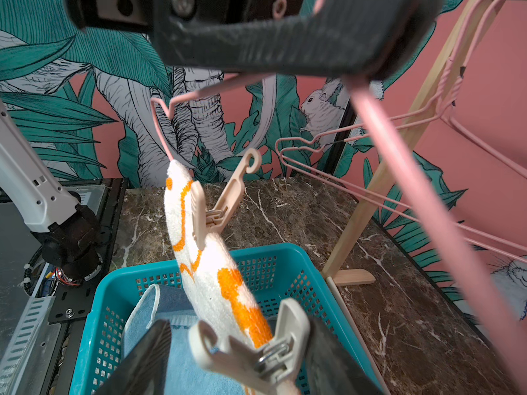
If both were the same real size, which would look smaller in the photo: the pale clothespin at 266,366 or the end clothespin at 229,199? the end clothespin
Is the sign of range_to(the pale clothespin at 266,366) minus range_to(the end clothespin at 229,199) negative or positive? negative
